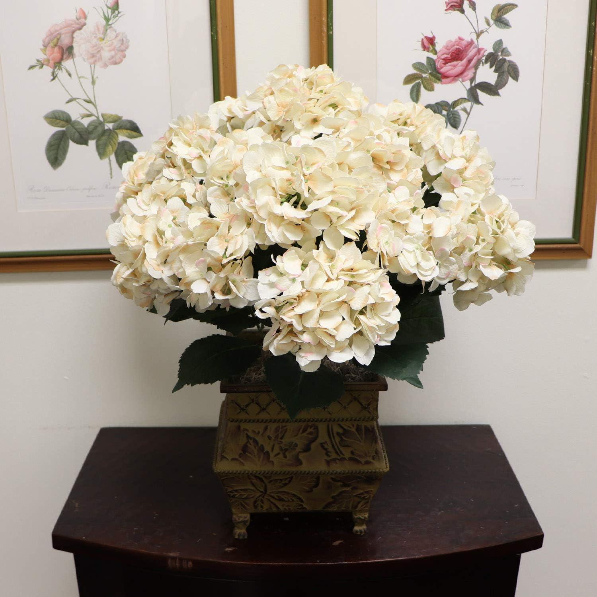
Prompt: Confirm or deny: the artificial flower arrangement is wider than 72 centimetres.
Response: No

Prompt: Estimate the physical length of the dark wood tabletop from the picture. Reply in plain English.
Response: 66.6 centimetres, roughly.

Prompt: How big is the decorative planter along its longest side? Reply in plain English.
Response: About 22.4 centimetres, I think.

